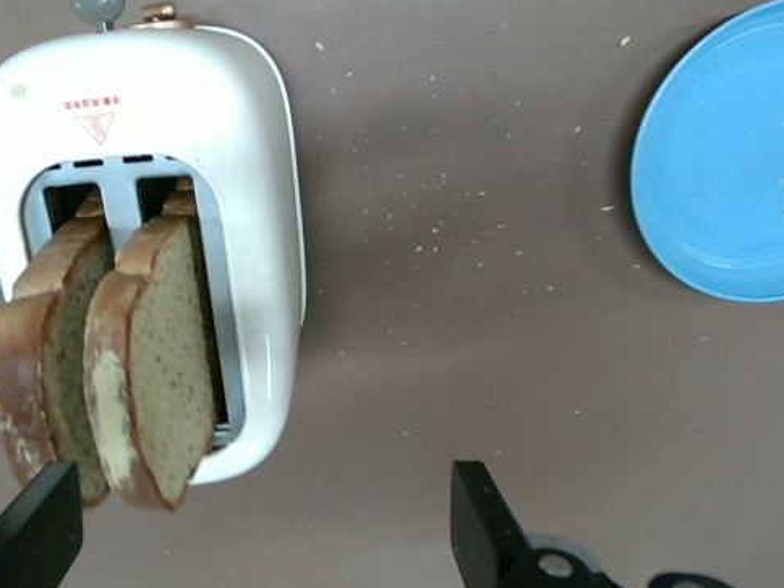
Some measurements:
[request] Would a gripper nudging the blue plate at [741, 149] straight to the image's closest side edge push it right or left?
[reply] right
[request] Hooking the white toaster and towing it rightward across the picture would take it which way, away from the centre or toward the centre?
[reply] toward the centre
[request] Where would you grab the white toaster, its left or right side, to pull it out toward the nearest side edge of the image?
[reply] left
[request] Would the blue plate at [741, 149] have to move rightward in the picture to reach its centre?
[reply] no
